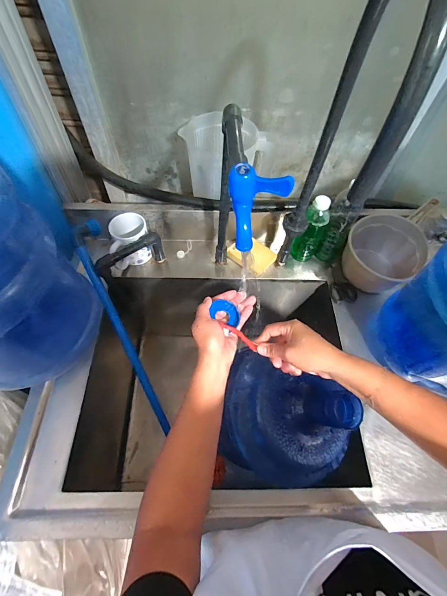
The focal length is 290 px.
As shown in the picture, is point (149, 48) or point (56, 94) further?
point (56, 94)

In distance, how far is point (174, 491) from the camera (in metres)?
0.343

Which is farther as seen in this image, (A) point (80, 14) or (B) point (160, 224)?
(B) point (160, 224)

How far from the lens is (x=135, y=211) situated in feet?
2.212

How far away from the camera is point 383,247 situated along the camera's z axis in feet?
2.427

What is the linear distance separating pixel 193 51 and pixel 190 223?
0.327 m

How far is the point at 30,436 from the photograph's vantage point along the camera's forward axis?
0.524 metres

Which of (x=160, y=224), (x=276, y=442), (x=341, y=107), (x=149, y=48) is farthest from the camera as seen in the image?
(x=160, y=224)

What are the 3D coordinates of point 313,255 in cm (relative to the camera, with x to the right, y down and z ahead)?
(23.0, -10.9, 74.4)

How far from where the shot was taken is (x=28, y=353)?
458 millimetres

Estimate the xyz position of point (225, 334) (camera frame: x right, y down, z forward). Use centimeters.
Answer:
(0.3, 5.9, 46.2)

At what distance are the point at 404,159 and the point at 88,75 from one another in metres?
0.711

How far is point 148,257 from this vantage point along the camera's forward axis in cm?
71.5

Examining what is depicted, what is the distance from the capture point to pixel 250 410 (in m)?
0.487

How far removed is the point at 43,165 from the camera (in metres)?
0.620

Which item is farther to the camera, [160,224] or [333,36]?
[160,224]

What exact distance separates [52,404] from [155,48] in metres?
0.692

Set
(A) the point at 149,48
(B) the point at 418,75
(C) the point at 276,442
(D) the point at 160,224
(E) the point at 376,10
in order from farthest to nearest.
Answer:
(D) the point at 160,224 → (A) the point at 149,48 → (C) the point at 276,442 → (E) the point at 376,10 → (B) the point at 418,75

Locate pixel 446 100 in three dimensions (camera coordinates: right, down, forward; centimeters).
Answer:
(45.1, -39.9, 58.6)

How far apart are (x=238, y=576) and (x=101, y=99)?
783mm

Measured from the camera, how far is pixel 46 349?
1.568 feet

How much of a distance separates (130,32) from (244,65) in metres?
0.211

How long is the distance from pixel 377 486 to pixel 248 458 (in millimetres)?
233
